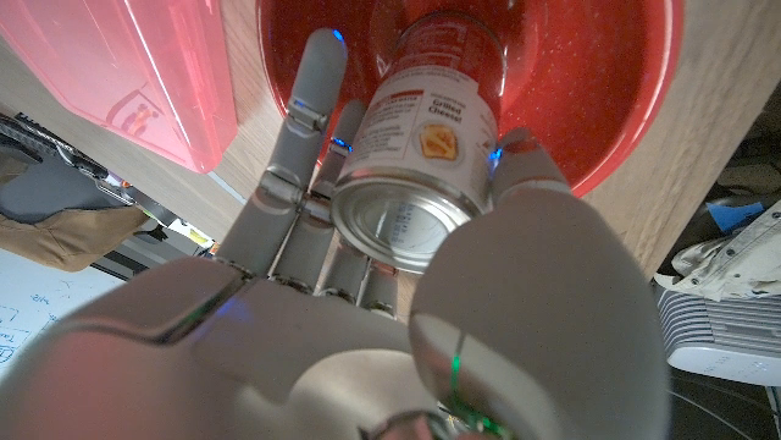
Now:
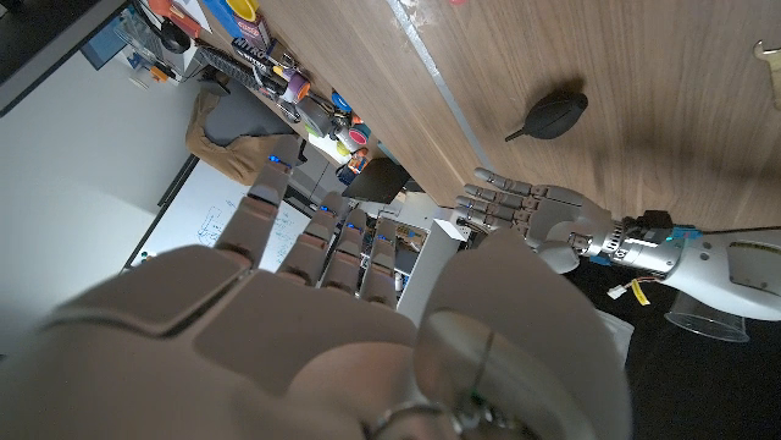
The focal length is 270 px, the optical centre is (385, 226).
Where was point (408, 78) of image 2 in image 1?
[220, 201]
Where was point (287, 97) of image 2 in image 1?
[111, 181]
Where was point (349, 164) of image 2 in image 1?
[211, 249]
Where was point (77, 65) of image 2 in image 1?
out of view
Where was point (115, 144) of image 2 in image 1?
out of view
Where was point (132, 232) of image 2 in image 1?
out of view
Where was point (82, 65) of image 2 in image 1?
out of view
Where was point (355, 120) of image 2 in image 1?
hidden
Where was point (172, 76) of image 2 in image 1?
out of view
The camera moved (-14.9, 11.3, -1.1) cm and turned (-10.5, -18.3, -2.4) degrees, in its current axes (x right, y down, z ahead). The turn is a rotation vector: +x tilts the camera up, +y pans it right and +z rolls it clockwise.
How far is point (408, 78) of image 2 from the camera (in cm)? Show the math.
In image 1: (220, 201)
Lens distortion: small, but non-square pixels can throw off triangulation
Depth ≈ 47.3 cm
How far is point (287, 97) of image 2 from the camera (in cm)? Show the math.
In image 1: (111, 181)
Lens distortion: small, but non-square pixels can throw off triangulation
Depth ≈ 93.8 cm
